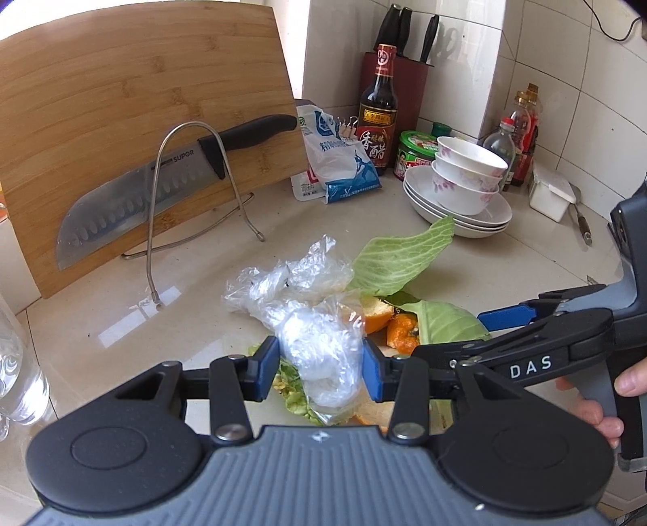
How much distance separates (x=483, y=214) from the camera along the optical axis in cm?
40.8

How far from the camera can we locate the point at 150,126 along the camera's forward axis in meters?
0.225

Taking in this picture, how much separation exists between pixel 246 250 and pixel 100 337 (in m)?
0.187

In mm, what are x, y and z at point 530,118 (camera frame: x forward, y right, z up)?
(474, 458, 337)

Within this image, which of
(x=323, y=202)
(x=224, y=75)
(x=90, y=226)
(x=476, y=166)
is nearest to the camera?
(x=90, y=226)

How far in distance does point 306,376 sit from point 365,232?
10.87 inches

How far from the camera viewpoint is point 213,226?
36.4 cm

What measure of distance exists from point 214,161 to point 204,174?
0.017 metres

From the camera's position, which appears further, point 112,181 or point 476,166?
point 476,166

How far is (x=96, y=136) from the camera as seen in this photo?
7.37 inches

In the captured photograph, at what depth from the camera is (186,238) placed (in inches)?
13.36

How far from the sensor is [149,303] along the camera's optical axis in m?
0.263

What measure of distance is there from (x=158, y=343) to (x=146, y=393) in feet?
0.576

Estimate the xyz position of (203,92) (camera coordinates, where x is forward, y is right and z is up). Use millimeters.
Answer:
(258, -123, 188)

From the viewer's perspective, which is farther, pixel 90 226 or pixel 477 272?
pixel 477 272

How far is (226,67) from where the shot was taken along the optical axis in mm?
270

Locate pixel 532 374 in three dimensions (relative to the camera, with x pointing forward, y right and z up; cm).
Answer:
(11.1, 10.0, -4.8)

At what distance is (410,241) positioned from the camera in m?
0.323

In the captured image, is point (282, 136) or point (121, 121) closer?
point (121, 121)

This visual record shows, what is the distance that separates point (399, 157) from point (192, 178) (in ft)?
1.267

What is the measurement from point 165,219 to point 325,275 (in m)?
0.161

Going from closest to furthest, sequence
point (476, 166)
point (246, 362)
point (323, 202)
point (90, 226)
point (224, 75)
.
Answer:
point (246, 362)
point (90, 226)
point (224, 75)
point (476, 166)
point (323, 202)

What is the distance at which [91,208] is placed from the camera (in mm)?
196
